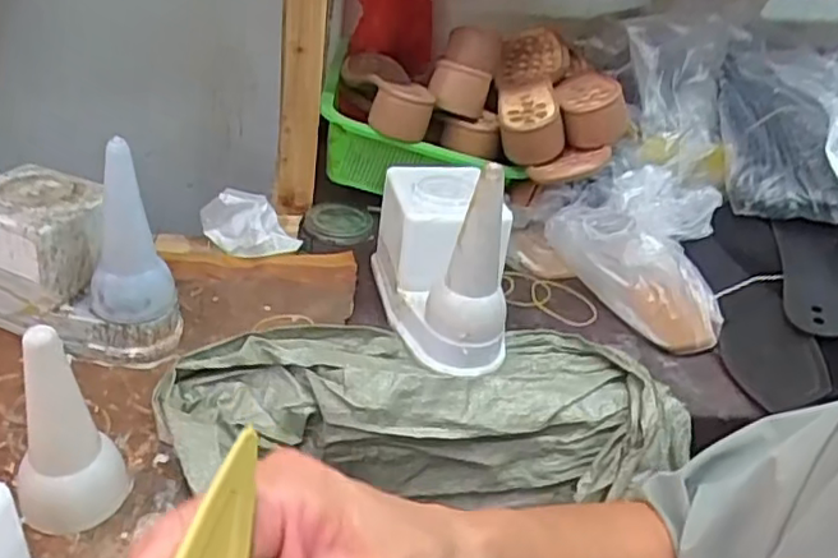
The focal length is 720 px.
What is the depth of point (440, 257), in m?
0.607
